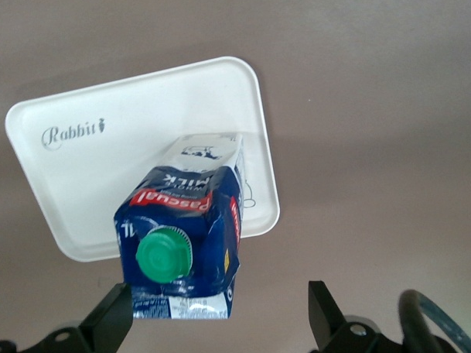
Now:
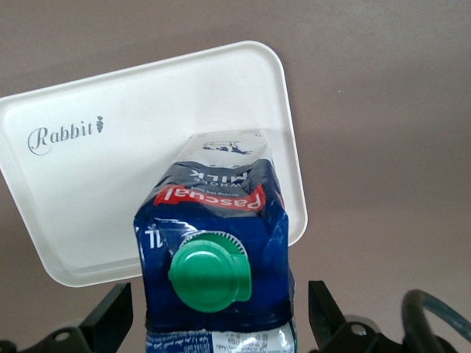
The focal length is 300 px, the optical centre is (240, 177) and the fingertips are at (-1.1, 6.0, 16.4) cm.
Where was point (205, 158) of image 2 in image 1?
[181, 162]
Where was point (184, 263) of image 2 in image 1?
[146, 248]
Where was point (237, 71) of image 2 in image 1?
[218, 82]
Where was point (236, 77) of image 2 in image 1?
[217, 87]
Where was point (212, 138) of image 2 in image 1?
[192, 142]
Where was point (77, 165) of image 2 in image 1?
[83, 159]
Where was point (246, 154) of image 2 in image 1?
[216, 159]
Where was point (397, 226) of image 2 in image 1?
[361, 219]
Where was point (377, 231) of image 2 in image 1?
[343, 223]
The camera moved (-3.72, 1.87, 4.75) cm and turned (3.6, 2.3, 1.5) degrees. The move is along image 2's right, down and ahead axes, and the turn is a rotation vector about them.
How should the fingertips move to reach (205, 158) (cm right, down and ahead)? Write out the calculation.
Match in image 1: (181, 162)
Lens distortion: small
With the camera's turn undone = (181, 162) rotated by (-3.6, -2.3, -1.5) degrees = (168, 183)
Parallax in x = 168 - 205 = -37 px
Pixels from centre = 168 - 240 = -72 px
Depth = (focal length * move right - pixels from centre * move ahead) / parallax = (300 * (-3.72) - (-72) * 4.75) / (-37) = (-1116 - (-342)) / (-37) = -774 / (-37) = 20.9 cm
Right of the camera = (x - centre x) * depth / focal length = (205 - 240) * 20.9 / 300 = -2.4 cm
Down from the camera = (y - centre y) * depth / focal length = (158 - 177) * 20.9 / 300 = -1.3 cm
Offset = (right, down, depth) - fingertips = (-2.4, -1.3, 20.9) - (-1.1, 6.0, 16.4) = (-1.3, -7.3, 4.5) cm
Between the fingers? no
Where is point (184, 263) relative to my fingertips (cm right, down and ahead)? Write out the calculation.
Match in image 1: (146, 248)
Lens distortion: small
With the camera's turn undone = (146, 248) rotated by (-3.6, -2.3, -1.5) degrees = (133, 272)
Parallax in x = 133 - 184 = -51 px
Pixels from centre = 133 - 240 = -107 px
Depth = (focal length * move right - pixels from centre * move ahead) / parallax = (300 * (-3.72) - (-107) * 4.75) / (-51) = (-1116 - (-508.25)) / (-51) = -607.75 / (-51) = 11.9 cm
Right of the camera = (x - centre x) * depth / focal length = (184 - 240) * 11.9 / 300 = -2.2 cm
Down from the camera = (y - centre y) * depth / focal length = (263 - 177) * 11.9 / 300 = 3.4 cm
Offset = (right, down, depth) - fingertips = (-2.2, 3.4, 11.9) - (-1.1, 6.0, 16.4) = (-1.1, -2.6, -4.5) cm
Between the fingers? no
